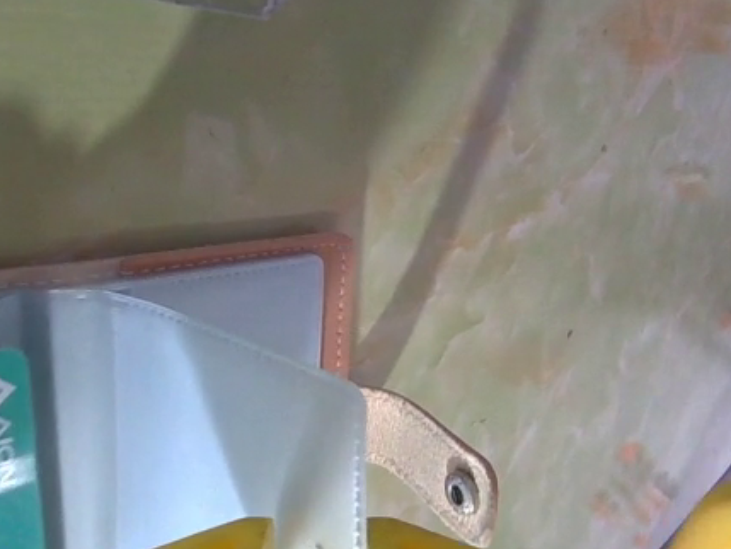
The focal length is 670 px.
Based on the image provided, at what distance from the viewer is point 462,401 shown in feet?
0.722

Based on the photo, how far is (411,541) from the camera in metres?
0.081

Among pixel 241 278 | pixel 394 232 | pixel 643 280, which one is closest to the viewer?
pixel 241 278

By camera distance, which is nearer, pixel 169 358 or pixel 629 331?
pixel 169 358

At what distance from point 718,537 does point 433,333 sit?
10.7cm

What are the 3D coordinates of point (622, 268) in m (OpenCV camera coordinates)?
(0.111, -0.002, 0.299)

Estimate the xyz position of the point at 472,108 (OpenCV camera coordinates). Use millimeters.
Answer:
(29, -46, 191)

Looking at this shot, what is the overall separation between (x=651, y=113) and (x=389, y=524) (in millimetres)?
252

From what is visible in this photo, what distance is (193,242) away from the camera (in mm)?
129

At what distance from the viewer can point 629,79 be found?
0.866ft

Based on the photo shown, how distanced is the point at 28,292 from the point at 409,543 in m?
0.067

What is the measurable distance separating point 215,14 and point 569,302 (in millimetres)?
188

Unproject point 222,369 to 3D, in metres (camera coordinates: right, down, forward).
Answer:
(-0.022, 0.014, 0.101)

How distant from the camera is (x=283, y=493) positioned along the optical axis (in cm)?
9.2

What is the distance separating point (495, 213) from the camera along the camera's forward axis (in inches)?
8.30

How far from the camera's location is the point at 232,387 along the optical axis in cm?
9.9

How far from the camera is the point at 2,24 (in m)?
0.096

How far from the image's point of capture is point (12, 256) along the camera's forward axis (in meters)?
0.103

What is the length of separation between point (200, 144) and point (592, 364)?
222mm

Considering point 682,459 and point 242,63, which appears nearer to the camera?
point 242,63

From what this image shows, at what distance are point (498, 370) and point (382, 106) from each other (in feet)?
0.362

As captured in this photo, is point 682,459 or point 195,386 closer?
point 195,386

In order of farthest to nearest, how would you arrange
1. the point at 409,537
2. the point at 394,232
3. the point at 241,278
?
1. the point at 394,232
2. the point at 241,278
3. the point at 409,537
